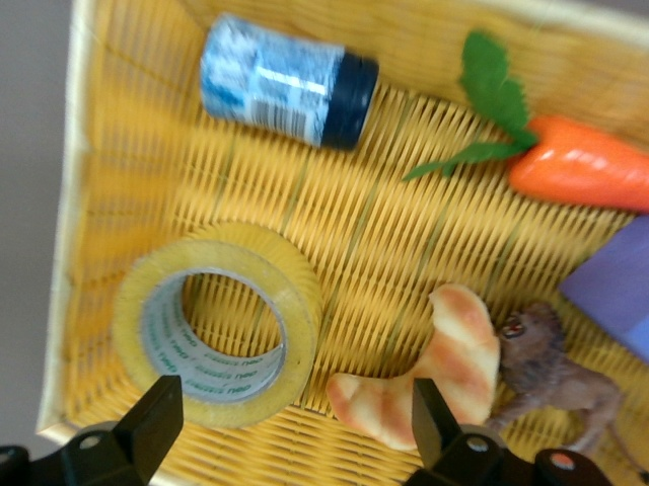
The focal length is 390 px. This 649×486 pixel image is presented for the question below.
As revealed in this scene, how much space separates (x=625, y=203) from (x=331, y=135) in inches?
6.23

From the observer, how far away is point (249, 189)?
24.2cm

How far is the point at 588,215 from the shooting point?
22.9 cm

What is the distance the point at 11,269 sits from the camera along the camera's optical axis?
0.882 feet

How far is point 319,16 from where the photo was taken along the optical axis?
0.597ft

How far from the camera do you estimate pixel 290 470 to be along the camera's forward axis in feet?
0.808

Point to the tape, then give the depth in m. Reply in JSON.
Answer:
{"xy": [215, 323], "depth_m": 0.269}

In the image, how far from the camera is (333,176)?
23.6 cm

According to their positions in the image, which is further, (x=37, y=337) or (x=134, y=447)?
(x=37, y=337)

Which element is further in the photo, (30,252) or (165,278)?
(30,252)

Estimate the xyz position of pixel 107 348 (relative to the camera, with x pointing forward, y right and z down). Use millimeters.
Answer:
(246, -138, 66)

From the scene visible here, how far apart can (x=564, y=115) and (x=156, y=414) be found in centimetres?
22.6

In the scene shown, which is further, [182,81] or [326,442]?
[326,442]

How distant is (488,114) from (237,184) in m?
0.148

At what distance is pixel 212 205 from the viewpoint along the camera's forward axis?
24.7cm

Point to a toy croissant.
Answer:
[435,376]

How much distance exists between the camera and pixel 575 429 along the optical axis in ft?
0.846

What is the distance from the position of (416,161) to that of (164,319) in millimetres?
177

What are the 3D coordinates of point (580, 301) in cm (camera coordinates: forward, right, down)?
(21.5, 14.0, 3.1)
